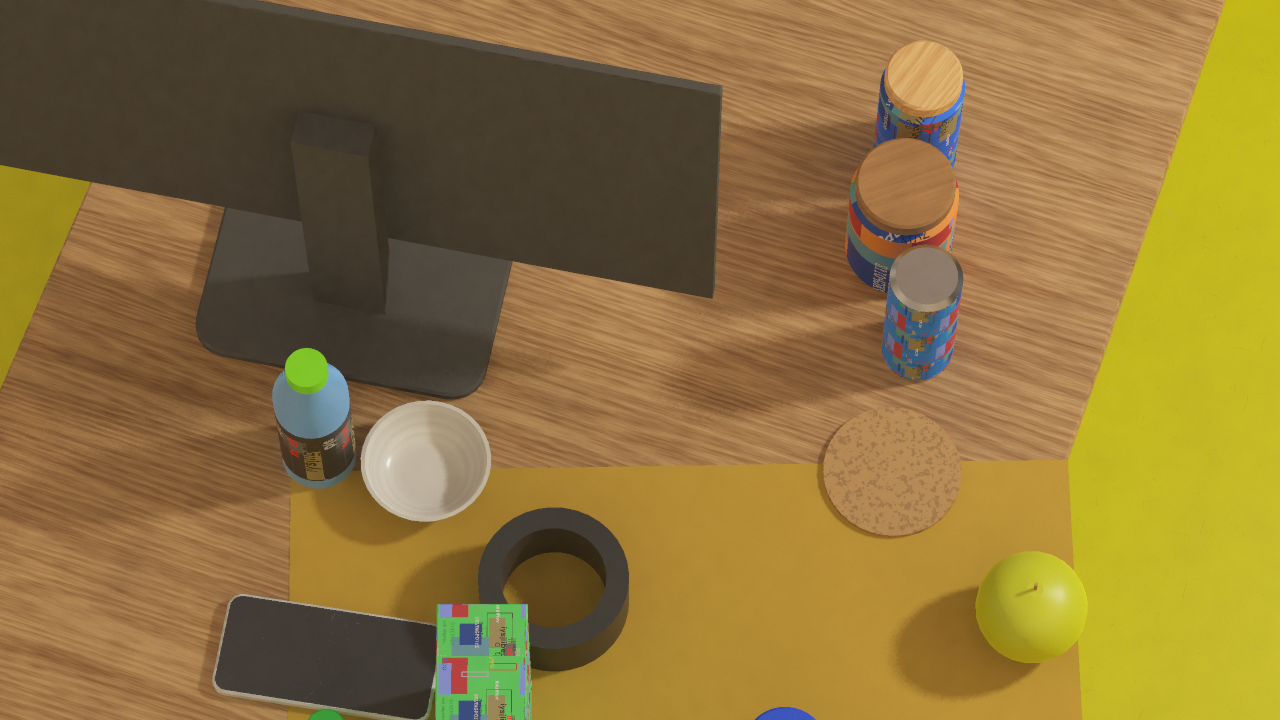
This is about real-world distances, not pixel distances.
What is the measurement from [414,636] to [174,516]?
0.663 ft

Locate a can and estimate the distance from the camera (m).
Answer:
(921,312), 3.559 m

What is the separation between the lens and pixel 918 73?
3623 millimetres

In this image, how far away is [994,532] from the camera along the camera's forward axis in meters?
3.630

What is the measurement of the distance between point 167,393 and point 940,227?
22.97 inches

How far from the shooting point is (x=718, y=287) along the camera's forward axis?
145.96 inches

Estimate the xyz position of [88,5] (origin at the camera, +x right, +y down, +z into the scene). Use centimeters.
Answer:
(-37.4, -24.1, 337.2)

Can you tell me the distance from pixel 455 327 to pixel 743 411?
22.3 cm

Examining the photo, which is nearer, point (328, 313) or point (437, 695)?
point (437, 695)

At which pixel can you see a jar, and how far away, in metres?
(922, 97), 3.615 metres

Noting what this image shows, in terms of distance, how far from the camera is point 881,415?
366.2 centimetres

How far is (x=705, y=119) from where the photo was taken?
3338mm

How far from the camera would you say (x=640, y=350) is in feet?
12.096

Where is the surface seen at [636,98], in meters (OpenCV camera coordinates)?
(-0.002, -0.175, 3.331)

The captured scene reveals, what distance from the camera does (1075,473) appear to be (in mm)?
4456

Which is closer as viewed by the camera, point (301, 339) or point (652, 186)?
point (652, 186)

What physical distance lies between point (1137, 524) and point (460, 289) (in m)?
0.961

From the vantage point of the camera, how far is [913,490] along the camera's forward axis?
363.8cm
